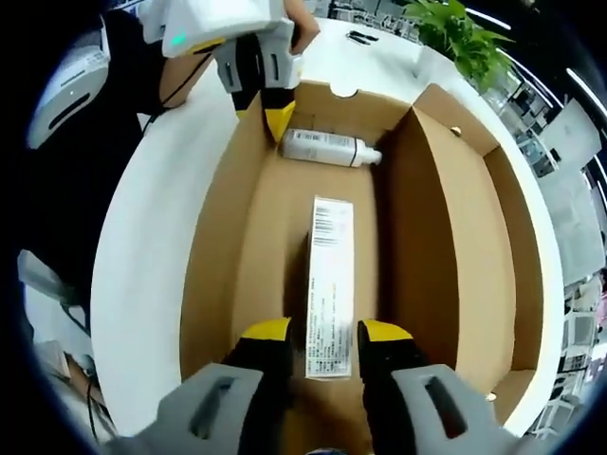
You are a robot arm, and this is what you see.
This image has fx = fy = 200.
1. Next, the distance between the raised lid at (475, 237) and the long carton at (328, 275). Use centimetres. Leave out the unit.
12.2
2. Is the box at (213, 256) or is the bottle at (327, 147) the farther one from the camera?
bottle
3. what depth is pixel (285, 130) at
Use centimetres. Leave out the unit.
20.0
4. Give me the depth of the long carton at (328, 275). Use centimetres. Leave out the unit.
11.8
